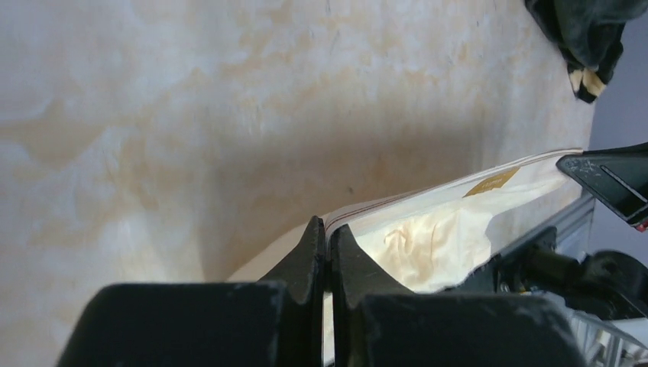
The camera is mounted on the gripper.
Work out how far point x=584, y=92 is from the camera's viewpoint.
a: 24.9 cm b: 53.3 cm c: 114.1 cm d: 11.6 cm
b: 53.3 cm

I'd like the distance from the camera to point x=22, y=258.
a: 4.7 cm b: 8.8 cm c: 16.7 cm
c: 16.7 cm

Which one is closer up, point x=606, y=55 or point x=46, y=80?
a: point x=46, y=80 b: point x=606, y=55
a: point x=46, y=80

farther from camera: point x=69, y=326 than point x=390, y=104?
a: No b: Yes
a: No

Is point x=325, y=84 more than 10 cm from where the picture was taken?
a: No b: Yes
b: Yes

